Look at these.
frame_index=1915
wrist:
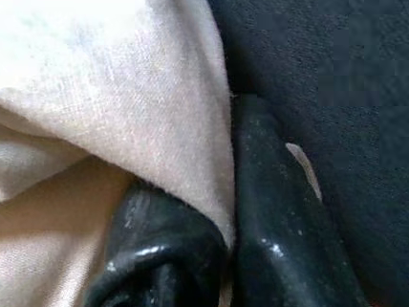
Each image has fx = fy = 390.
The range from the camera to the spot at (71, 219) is eight centimetres.
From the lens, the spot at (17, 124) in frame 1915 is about six centimetres away.
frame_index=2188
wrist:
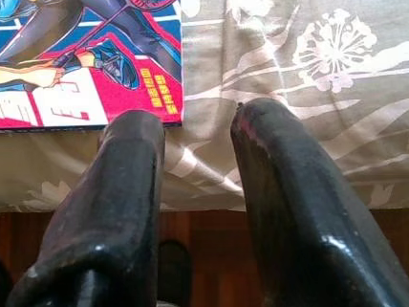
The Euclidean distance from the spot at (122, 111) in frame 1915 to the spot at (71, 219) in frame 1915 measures three centimetres.
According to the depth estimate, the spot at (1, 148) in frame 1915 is six centimetres from the camera.
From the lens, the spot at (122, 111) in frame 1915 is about five centimetres away.
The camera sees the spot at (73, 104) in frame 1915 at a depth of five centimetres.
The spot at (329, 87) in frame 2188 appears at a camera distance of twenty-nine centimetres.
